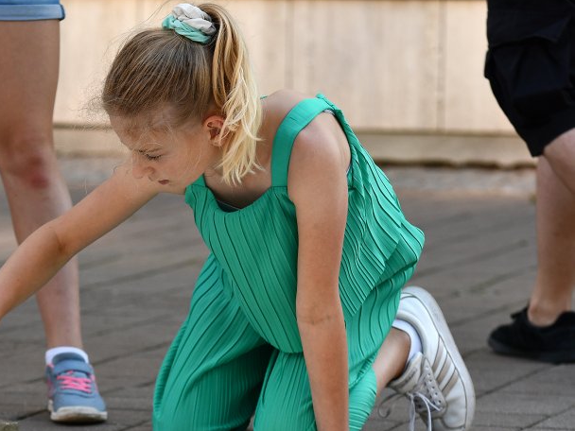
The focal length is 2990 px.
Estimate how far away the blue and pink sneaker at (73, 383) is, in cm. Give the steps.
Edge pixels: (75, 351), (75, 424)
Physical size across the view ≈ 16.6 cm
Size in pixels = 424 − 351 = 73 px
Distance from the camera = focal length × physical size ÷ size in pixels = 2990 × 16.6 ÷ 73 = 679.9 cm
